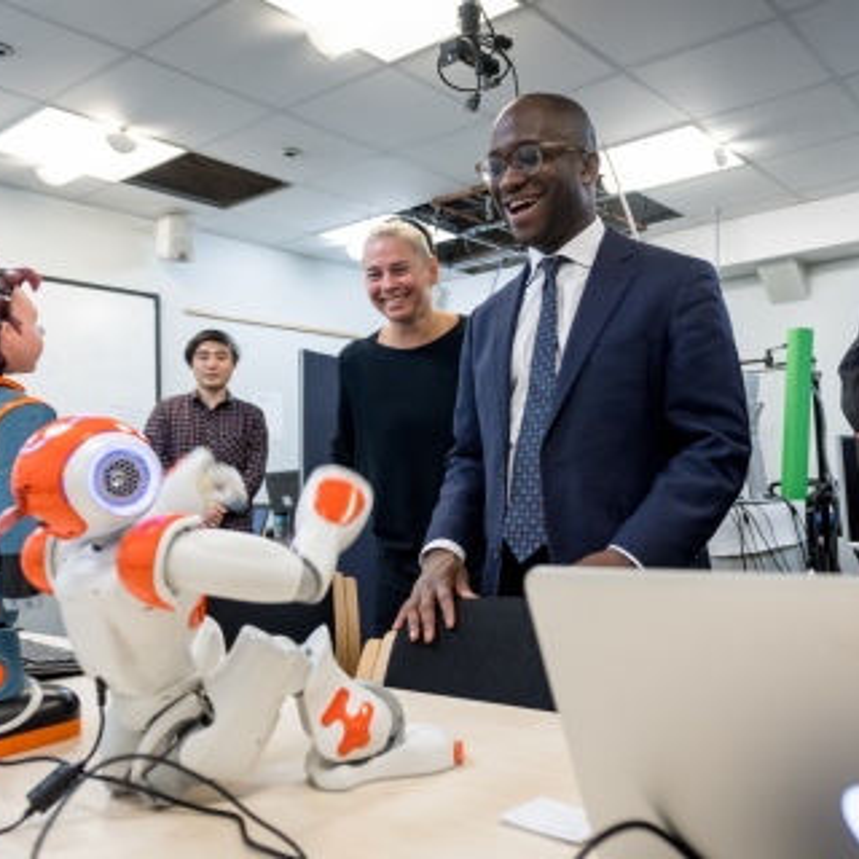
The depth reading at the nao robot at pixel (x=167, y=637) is 43.0 inches.
